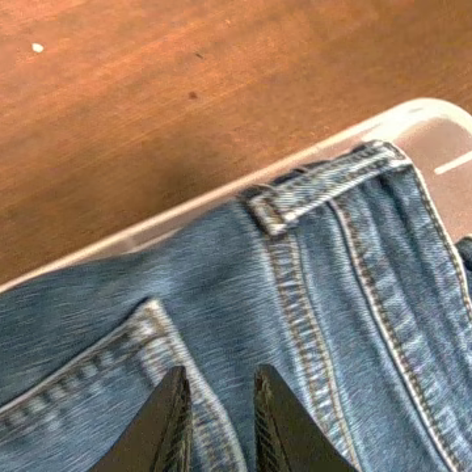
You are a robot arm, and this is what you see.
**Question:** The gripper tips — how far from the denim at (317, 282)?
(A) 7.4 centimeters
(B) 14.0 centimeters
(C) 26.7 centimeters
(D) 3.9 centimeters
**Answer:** A

